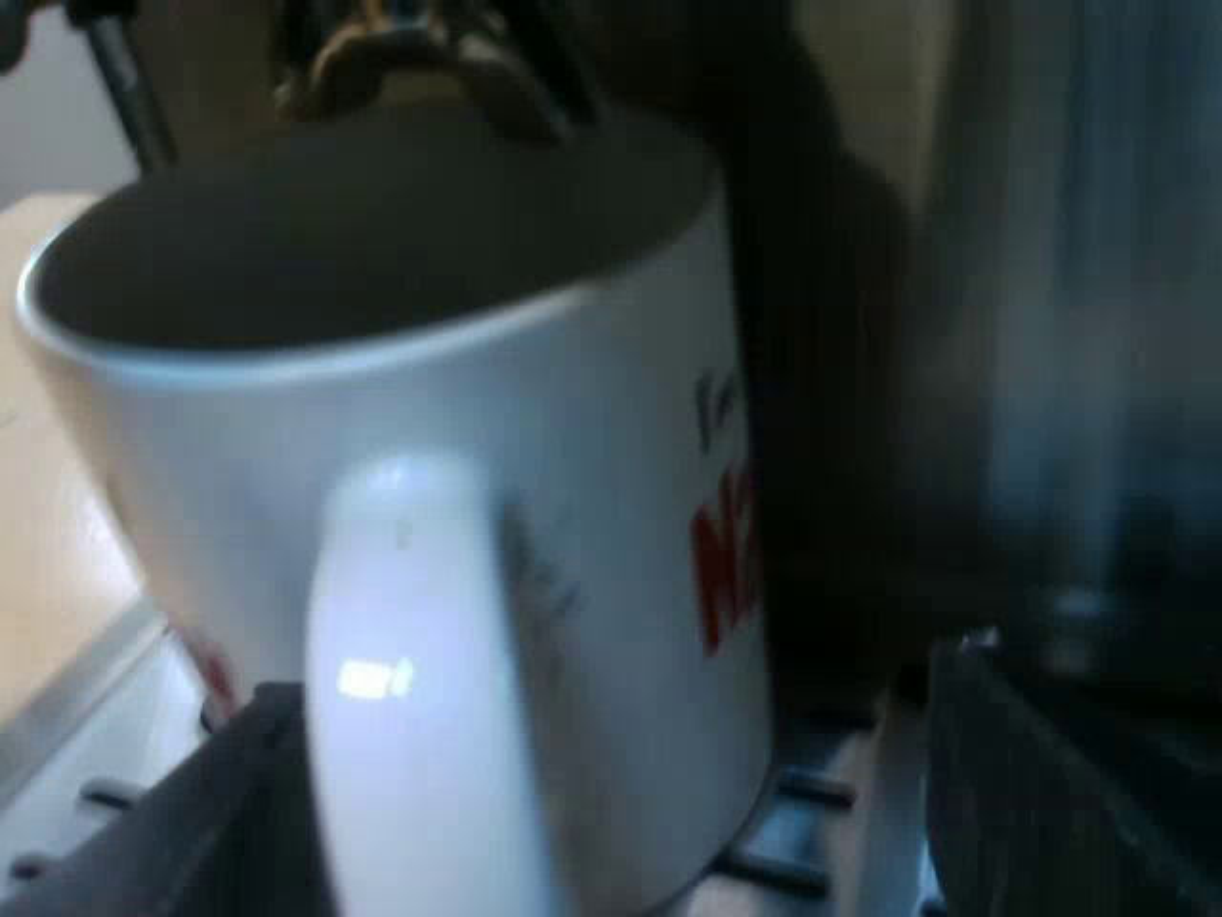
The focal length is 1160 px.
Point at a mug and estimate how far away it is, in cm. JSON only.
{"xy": [392, 371], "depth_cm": 10.6}
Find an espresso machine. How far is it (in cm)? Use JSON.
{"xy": [974, 186], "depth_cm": 16.1}
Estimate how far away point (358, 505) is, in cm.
10.7
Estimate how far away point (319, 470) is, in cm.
10.9
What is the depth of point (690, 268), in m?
0.12
